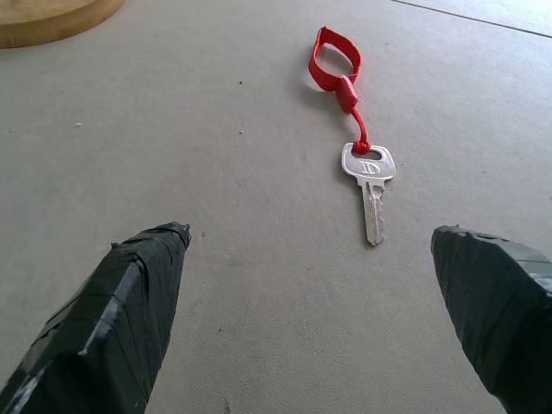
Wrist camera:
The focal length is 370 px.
What's the camera depth reading for the point at (275,344)? Report lengths in cm. Leave out the unit.
Answer: 11.8
Which is nearer to us in this shot, the point at (546,299) or the point at (508,78)?
Answer: point at (546,299)
Give me the direct distance from the point at (546,299) to the point at (275,344). Report lengths in cm. Leave out the unit.
Answer: 7.8
Tell me the distance between the point at (355,81) and the point at (31,176). Report lengths in cm. Leave out the unit.
Answer: 16.7
Given 6 centimeters, is the point at (31,176) nearer the camera than that?
Answer: No.
